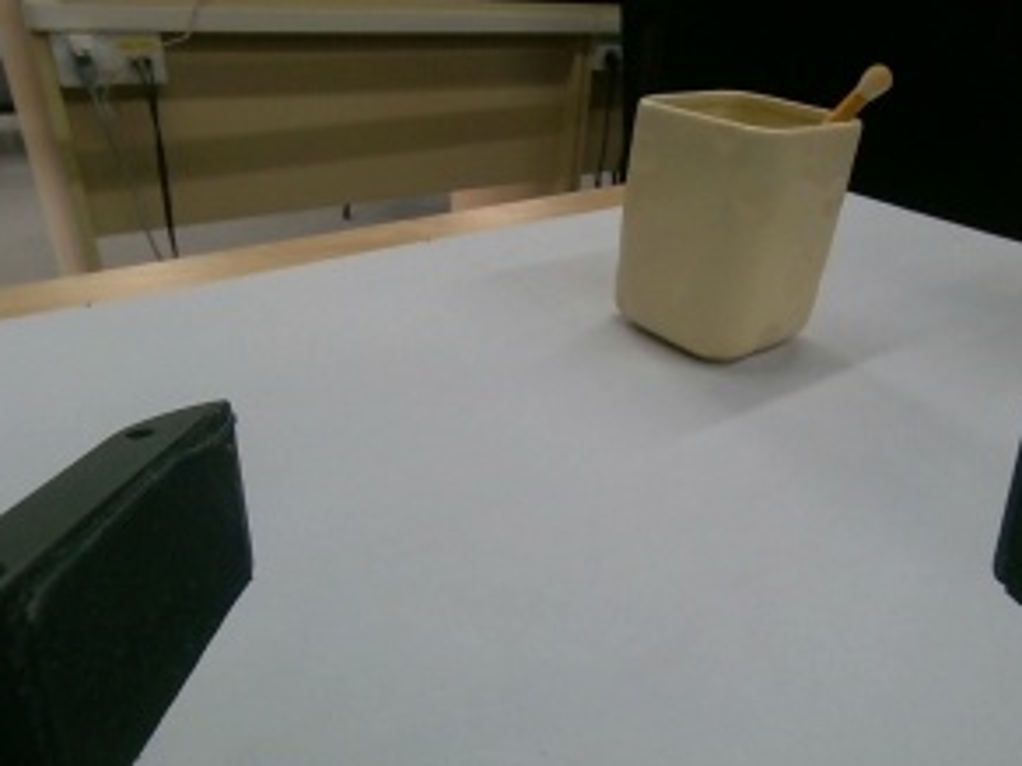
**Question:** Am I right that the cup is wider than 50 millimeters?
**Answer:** Yes

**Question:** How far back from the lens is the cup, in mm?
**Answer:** 318 millimeters

